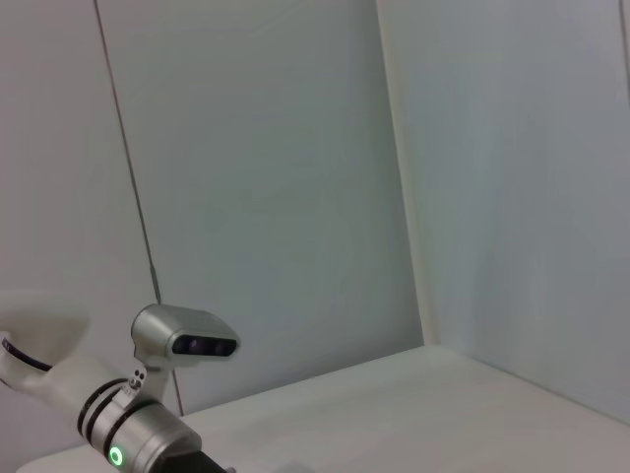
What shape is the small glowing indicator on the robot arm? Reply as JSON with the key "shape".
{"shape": "ring"}
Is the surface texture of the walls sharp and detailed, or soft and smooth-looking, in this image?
The walls look soft and smooth, with little fine detail.
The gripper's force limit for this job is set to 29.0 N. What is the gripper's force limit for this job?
The gripper's force limit is 29.0 N.
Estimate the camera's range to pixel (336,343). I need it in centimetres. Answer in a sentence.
The z-distance from the camera to pixel (336,343) is 99.2cm.
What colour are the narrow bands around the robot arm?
Black
